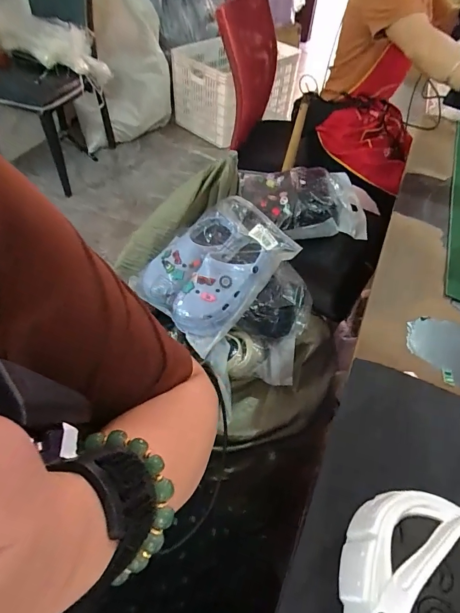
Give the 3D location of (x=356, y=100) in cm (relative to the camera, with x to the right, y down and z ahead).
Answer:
(37.3, -60.4, 107.6)

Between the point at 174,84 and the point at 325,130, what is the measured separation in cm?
119.2

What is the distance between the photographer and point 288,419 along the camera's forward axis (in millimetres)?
794

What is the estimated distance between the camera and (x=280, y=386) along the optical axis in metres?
0.840

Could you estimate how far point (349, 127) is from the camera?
43.34 inches

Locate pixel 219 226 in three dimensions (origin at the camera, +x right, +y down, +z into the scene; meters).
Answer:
(-0.023, -0.169, 0.779)

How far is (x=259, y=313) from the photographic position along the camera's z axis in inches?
31.38

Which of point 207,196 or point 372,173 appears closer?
point 207,196

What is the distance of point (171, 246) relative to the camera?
2.472 feet

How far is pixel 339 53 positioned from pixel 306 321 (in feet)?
2.495

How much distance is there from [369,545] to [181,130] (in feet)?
7.275

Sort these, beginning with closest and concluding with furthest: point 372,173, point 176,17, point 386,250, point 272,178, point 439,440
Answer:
point 439,440 → point 386,250 → point 272,178 → point 372,173 → point 176,17

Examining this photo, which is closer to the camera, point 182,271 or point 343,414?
point 343,414

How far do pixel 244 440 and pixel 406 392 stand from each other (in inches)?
15.41

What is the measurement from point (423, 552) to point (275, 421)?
0.558 metres

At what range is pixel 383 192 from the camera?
119.3 centimetres

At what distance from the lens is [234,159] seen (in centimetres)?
79.6

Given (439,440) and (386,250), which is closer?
(439,440)

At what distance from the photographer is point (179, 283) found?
734 millimetres

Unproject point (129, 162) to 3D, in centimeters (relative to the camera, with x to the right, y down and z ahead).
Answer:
(-53.2, -76.2, 193.7)

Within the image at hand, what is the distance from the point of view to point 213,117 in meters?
1.847

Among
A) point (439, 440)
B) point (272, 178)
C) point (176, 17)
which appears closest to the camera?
point (439, 440)

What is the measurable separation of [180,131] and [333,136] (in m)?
1.254
